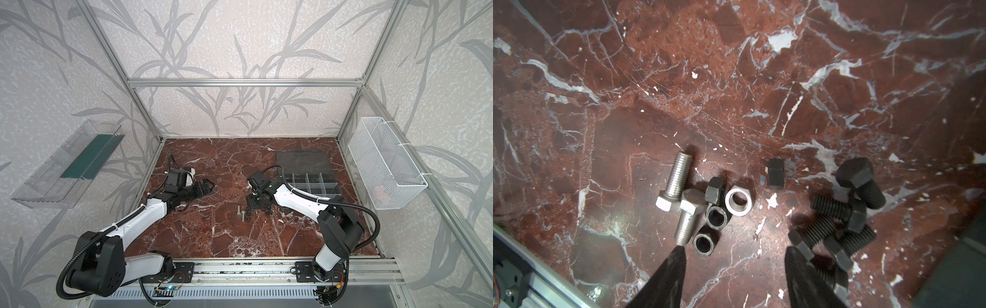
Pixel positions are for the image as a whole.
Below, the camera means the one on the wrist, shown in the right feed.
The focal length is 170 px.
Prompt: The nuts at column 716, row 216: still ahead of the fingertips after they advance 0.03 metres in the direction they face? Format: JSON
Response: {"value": true}

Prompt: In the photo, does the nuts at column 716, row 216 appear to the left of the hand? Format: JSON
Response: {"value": true}

